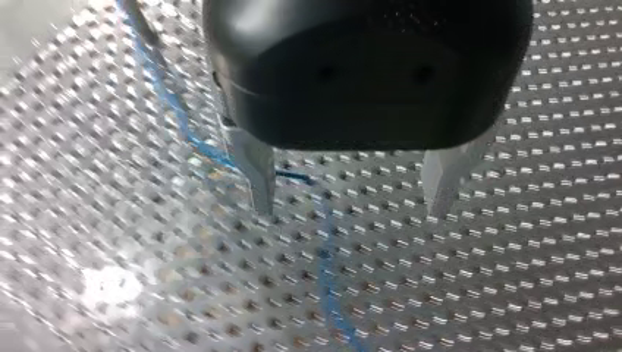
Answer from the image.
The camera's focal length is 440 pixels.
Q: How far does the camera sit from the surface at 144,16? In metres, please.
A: ~0.354 metres
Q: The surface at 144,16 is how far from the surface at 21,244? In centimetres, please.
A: ~19.4 centimetres
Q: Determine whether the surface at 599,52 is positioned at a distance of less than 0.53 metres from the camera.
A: Yep
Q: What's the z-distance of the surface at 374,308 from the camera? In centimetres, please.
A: ~31.8 centimetres
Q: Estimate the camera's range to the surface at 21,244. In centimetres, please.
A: ~31.6 centimetres
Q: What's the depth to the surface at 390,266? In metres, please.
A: ~0.326 metres
